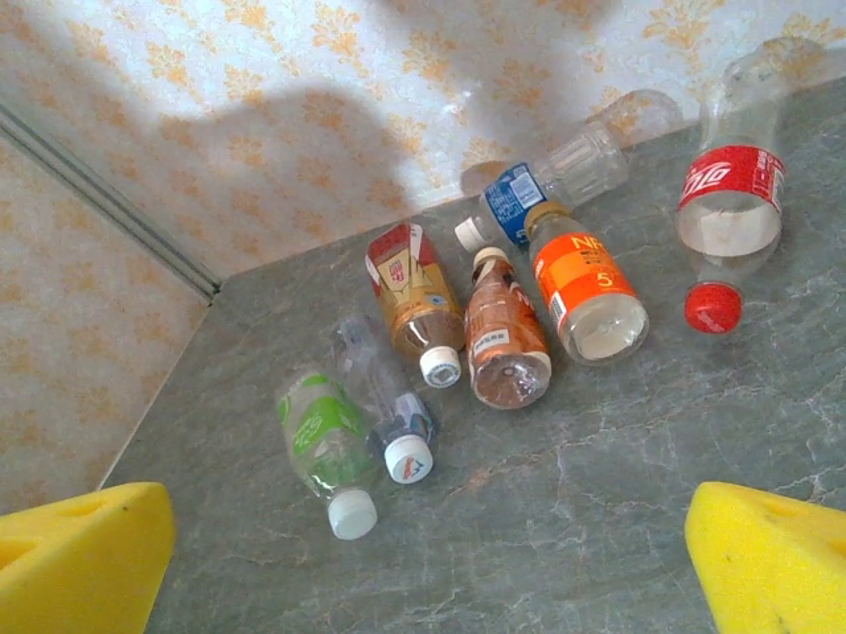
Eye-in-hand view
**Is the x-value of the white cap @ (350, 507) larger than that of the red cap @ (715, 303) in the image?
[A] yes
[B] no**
B

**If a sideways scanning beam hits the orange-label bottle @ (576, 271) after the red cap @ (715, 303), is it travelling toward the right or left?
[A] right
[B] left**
B

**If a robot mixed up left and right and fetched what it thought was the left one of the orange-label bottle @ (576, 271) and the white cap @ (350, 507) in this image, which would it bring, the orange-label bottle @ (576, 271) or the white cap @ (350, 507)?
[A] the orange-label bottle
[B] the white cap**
A

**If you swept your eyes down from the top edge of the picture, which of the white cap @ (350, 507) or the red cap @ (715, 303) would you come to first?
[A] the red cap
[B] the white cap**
A

